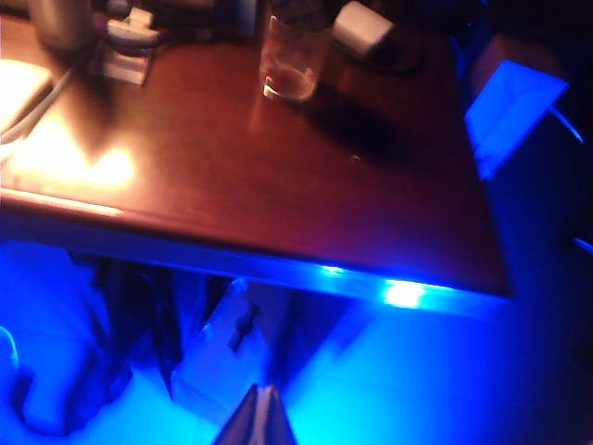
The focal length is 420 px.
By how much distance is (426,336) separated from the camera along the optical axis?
1290 mm

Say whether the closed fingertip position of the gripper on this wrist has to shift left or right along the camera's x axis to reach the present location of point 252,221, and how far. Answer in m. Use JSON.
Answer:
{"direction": "left", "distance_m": 0.043}

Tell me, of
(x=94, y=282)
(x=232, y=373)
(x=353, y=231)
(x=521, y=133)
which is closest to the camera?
(x=353, y=231)

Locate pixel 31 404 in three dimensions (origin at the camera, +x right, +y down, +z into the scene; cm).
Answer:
(-62.5, 41.4, 96.1)

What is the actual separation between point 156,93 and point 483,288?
43.0 centimetres

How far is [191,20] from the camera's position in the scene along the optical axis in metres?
0.586

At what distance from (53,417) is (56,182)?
810 mm

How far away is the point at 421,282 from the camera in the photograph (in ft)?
1.419

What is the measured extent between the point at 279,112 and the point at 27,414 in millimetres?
925

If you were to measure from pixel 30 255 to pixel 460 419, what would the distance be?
1.256 meters

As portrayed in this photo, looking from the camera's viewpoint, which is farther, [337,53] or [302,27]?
[337,53]

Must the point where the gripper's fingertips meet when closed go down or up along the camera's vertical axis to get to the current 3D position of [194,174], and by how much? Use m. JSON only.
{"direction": "up", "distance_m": 0.089}

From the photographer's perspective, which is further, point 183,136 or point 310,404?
point 310,404

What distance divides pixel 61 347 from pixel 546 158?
201.2cm

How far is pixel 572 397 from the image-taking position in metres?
1.280

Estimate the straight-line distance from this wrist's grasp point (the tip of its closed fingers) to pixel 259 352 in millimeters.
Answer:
891

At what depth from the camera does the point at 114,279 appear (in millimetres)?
1127

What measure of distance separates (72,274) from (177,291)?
498 millimetres

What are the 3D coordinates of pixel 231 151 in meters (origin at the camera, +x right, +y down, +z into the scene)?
(-0.083, -0.081, 0.474)

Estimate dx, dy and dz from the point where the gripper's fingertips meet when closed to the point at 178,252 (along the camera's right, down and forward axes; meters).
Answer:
(-0.114, -0.009, 0.317)

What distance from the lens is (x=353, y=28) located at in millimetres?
633

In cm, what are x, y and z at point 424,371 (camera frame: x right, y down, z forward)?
(34.9, 42.9, 122.5)

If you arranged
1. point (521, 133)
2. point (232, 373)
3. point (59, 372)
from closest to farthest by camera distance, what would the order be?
point (521, 133) → point (232, 373) → point (59, 372)

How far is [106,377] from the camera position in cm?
102.1

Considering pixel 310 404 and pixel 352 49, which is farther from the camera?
pixel 310 404

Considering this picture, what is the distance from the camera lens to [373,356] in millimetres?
1217

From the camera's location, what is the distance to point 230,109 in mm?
513
